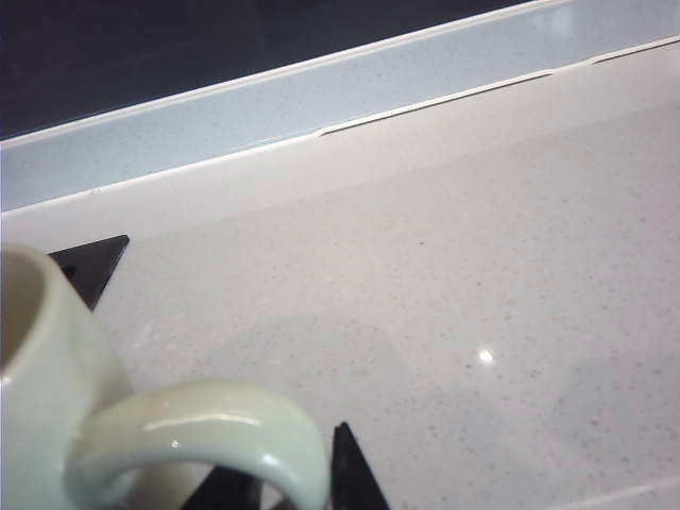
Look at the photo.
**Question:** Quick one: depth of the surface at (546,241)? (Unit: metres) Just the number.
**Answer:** 0.218

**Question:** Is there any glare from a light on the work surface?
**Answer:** Yes, a small bright spot

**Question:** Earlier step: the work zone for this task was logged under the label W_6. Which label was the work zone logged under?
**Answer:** W_6

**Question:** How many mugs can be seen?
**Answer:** One

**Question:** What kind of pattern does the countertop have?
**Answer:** It is pale and scattered with small darker speckles.

